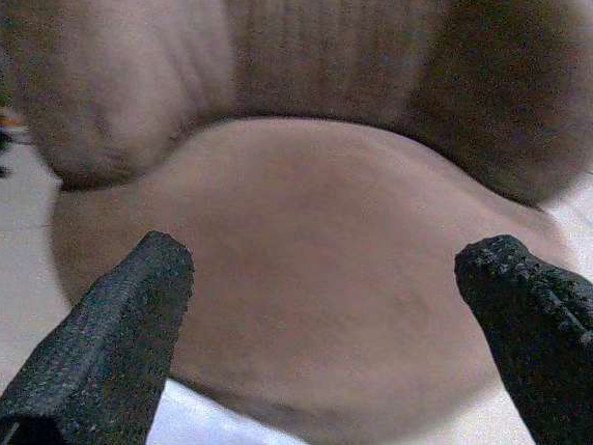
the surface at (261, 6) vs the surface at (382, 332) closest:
the surface at (382, 332)
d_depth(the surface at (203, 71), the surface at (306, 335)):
20.1 centimeters
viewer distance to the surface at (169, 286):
8.9 centimeters
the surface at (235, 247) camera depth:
50.3 centimeters
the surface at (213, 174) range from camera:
60.3 centimeters
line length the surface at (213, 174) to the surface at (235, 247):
14.7 centimeters
